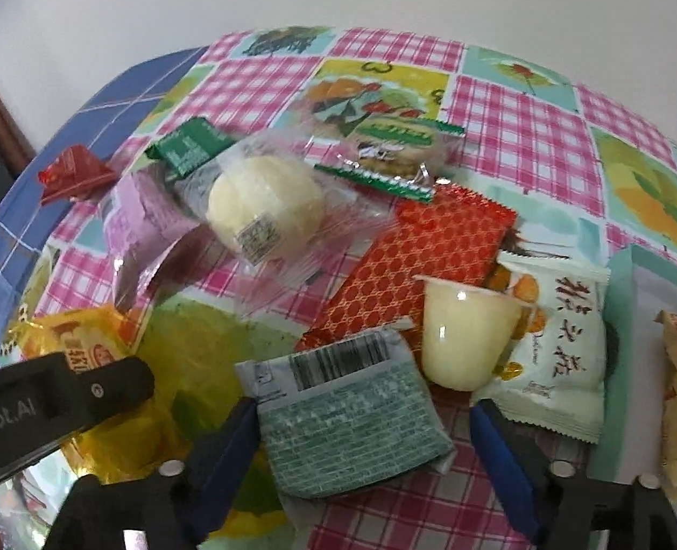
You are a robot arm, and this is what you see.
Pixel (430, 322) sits 12 centimeters from the camera.
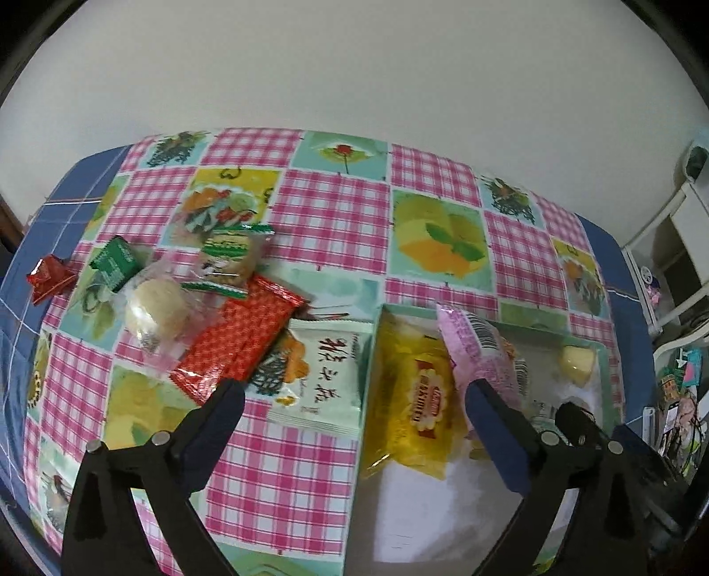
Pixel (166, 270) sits 20 centimeters from the camera.
